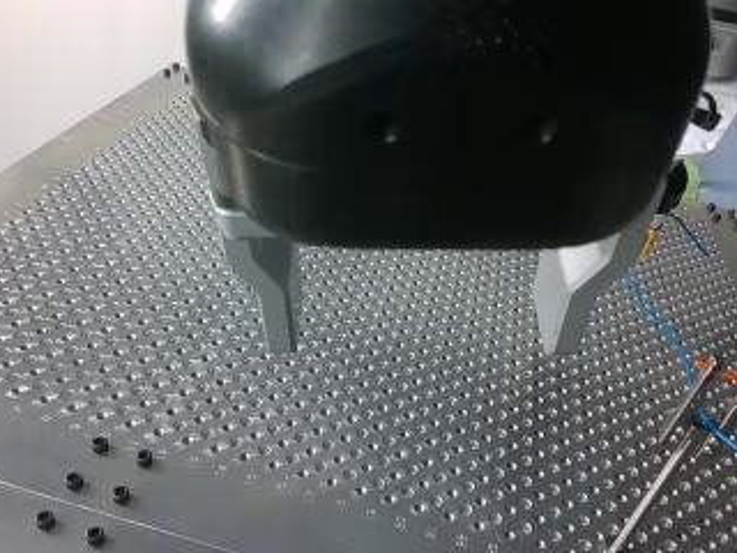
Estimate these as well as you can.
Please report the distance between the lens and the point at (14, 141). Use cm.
171.0 centimetres or so.
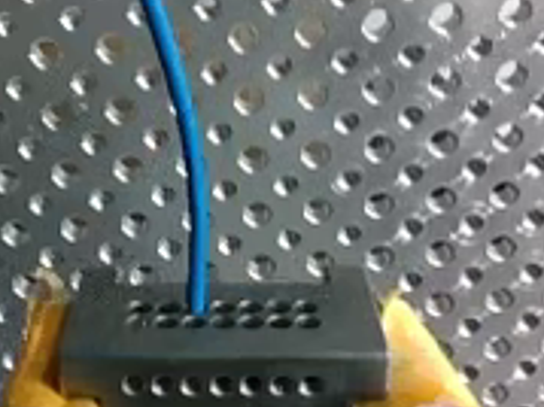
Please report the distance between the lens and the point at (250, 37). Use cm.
27.7 centimetres or so.
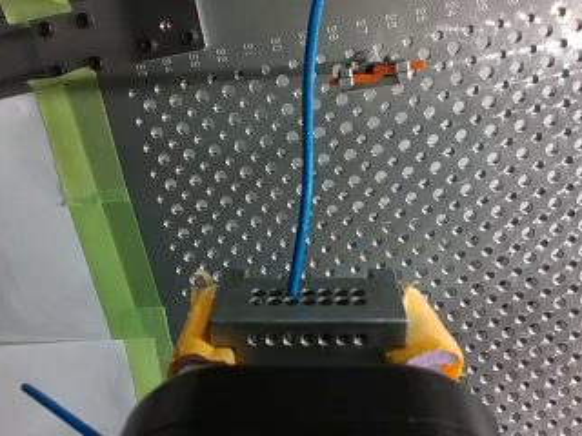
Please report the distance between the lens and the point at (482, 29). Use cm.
37.2 centimetres or so.
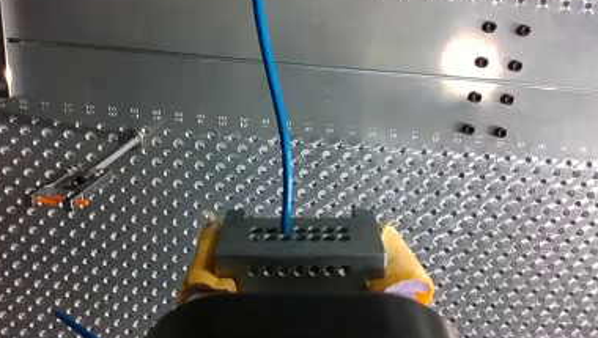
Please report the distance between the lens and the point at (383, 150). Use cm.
44.9 centimetres or so.
